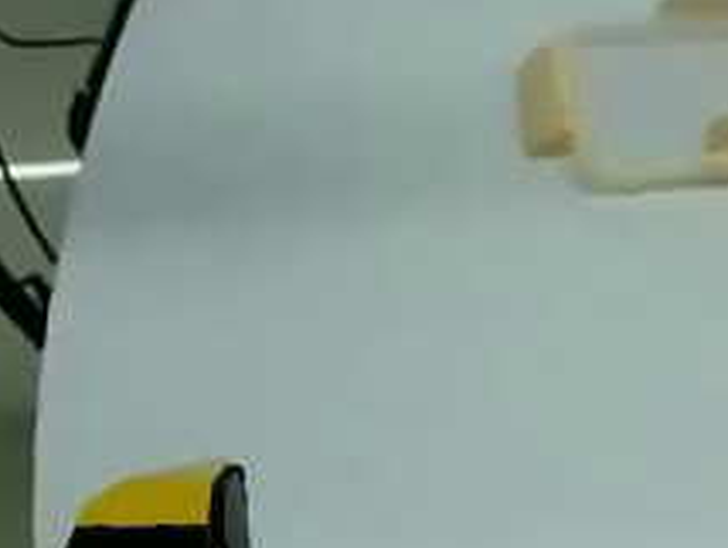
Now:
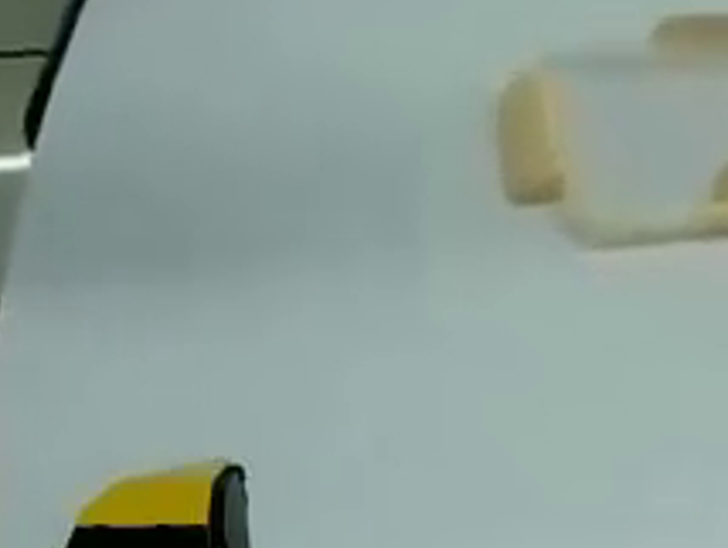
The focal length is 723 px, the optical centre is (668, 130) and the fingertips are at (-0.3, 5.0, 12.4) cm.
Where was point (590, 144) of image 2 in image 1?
[600, 105]
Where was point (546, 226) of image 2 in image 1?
[556, 176]
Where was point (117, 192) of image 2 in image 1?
[163, 162]
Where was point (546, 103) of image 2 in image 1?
[558, 70]
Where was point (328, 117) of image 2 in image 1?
[361, 88]
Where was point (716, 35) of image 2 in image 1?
[715, 7]
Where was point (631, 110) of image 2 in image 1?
[638, 76]
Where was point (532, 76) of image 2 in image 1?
[547, 48]
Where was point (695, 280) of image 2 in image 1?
[697, 228]
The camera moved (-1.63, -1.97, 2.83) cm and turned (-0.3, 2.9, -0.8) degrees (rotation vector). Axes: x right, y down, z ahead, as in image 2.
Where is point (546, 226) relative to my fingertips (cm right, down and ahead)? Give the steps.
In image 1: (556, 176)
Lens distortion: small
Without the rotation = (556, 176) rotated by (0.3, -2.9, 0.8) degrees = (518, 171)
Parallax in y = 171 − 226 = -55 px
Pixels from centre = 171 − 130 = 41 px
Depth = (focal length × move down − pixels from centre × move ahead) / parallax = (723 × (-1.97) − 41 × 2.83) / (-55) = (-1424.31 − 116.03) / (-55) = -1540.34 / (-55) = 28.0 cm
Right of the camera = (x − centre x) × depth / focal length = (546 − 668) × 28.0 / 723 = -4.7 cm
Down from the camera = (y − centre y) × depth / focal length = (226 − 130) × 28.0 / 723 = 3.7 cm
Offset = (right, down, depth) − fingertips = (-4.7, 3.7, 28.0) − (-0.3, 5.0, 12.4) = (-4.4, -1.3, 15.6) cm
Between the fingers? no
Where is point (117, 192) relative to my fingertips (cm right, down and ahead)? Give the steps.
In image 1: (163, 162)
Lens distortion: too large to triangulate
Depth by eye ≈ 24.4 cm
Right of the camera ≈ -23.8 cm
Down from the camera ≈ 2.7 cm
Offset = (right, down, depth) − fingertips = (-23.8, 2.7, 24.4) − (-0.3, 5.0, 12.4) = (-23.5, -2.3, 12.0) cm
Between the fingers? no
